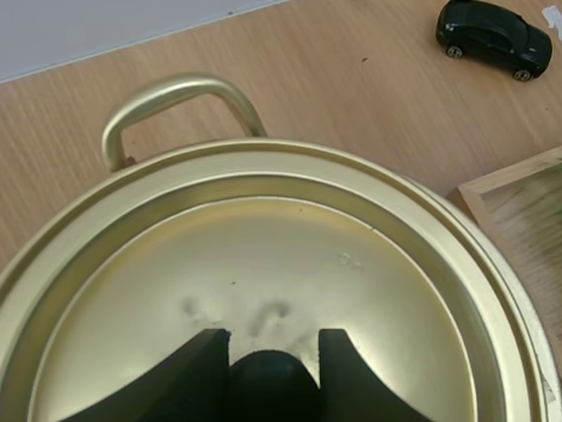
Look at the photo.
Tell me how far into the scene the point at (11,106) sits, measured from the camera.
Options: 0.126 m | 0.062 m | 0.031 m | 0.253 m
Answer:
0.253 m
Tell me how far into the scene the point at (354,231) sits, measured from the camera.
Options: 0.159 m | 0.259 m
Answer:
0.159 m
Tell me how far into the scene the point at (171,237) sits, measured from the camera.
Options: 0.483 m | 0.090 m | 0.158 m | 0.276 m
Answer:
0.158 m
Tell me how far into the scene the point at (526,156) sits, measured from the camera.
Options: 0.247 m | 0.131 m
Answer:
0.247 m
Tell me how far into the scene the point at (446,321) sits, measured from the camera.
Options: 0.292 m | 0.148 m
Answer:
0.148 m
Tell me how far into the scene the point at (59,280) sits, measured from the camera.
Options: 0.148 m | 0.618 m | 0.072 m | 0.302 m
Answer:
0.148 m
